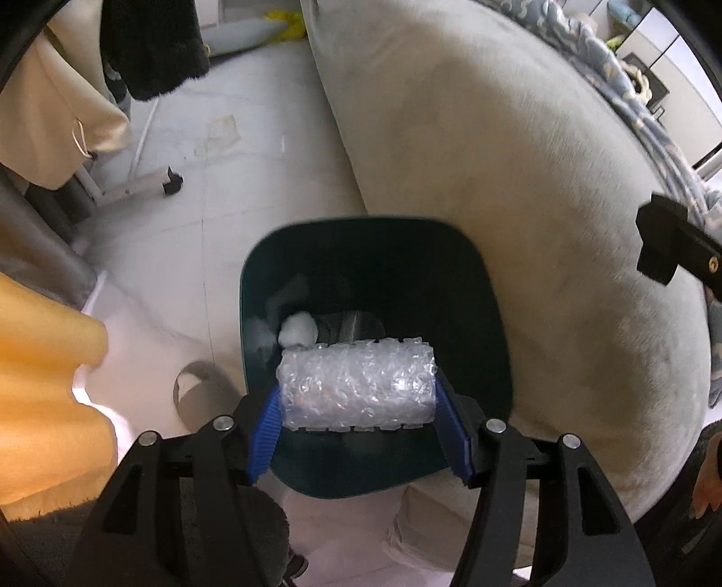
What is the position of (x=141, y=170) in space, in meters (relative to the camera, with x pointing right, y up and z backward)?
(-0.555, 0.327, -0.485)

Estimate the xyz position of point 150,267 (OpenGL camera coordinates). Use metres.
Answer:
(-0.418, 0.062, -0.438)

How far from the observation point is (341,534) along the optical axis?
1.110 ft

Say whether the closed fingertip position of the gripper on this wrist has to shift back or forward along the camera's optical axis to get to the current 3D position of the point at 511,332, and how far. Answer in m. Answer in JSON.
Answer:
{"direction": "forward", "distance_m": 0.078}

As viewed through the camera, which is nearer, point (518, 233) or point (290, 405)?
point (290, 405)

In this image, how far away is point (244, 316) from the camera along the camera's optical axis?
19.3cm

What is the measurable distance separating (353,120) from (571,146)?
1.329 feet

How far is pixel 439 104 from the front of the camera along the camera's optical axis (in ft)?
0.766

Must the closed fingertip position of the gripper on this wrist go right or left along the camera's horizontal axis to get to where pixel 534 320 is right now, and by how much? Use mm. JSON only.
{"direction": "right", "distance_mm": 137}

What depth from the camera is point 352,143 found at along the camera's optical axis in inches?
18.31

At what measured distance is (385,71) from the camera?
1.000 ft

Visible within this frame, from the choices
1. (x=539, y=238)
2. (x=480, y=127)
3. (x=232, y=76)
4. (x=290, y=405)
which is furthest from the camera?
(x=232, y=76)

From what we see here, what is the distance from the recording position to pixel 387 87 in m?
0.309

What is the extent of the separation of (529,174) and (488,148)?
0.049m

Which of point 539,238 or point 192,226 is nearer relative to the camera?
point 539,238

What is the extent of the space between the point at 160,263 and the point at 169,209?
12.8 centimetres

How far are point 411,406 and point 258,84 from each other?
0.976 meters

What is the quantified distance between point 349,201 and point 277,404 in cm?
54.4

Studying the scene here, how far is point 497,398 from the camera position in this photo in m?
0.222

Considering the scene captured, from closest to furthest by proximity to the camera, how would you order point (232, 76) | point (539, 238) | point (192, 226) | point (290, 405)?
1. point (290, 405)
2. point (539, 238)
3. point (192, 226)
4. point (232, 76)

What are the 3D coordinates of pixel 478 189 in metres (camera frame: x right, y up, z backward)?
(0.107, 0.098, -0.218)

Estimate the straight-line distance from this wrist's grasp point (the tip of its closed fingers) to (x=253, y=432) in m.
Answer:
0.067

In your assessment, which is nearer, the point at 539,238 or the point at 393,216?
the point at 539,238

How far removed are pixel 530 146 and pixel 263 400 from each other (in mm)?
238

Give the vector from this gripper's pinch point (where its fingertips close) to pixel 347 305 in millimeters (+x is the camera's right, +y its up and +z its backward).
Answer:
(-18, 24, -298)

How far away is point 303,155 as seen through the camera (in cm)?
58.8

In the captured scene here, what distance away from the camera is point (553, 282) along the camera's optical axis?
16.5 centimetres
